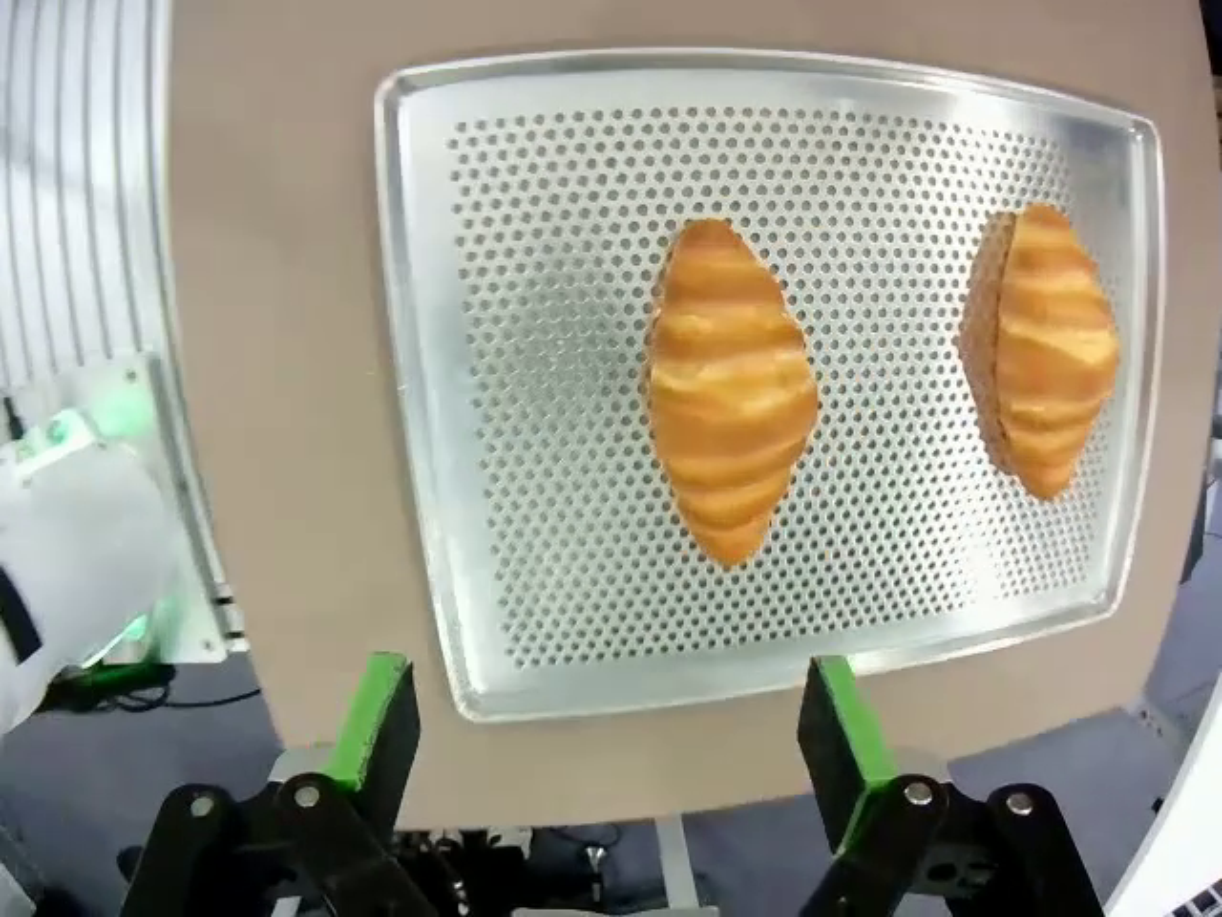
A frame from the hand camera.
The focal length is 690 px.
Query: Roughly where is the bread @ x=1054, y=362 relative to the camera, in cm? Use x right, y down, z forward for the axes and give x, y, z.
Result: [20.1, -5.0, 26.7]
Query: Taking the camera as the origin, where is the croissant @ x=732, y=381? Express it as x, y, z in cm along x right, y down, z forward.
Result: [4.5, -3.4, 25.8]
